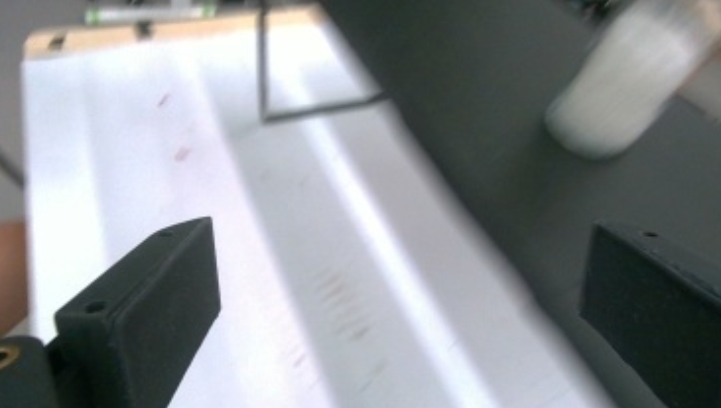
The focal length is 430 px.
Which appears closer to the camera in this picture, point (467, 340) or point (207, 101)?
point (467, 340)

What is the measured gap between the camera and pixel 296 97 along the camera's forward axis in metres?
0.536

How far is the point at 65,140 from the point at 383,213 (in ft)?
1.083

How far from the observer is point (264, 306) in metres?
0.354

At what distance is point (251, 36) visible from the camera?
0.603 metres

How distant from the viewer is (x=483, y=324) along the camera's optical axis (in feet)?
1.243

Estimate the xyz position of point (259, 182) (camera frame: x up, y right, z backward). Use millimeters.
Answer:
(22, -104, -438)

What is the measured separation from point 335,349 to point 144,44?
46.3cm

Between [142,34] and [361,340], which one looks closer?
[361,340]

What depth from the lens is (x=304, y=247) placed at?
1.305 ft

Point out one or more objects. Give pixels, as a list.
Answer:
- jar (633, 77)

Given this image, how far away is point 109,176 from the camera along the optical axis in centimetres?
41.1

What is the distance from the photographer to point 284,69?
1.867 feet

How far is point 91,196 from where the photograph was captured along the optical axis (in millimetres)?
393

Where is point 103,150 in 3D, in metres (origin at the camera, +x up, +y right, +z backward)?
(0.054, -0.260, -0.430)

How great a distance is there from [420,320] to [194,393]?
0.188 metres

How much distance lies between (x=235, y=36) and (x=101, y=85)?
0.190 metres
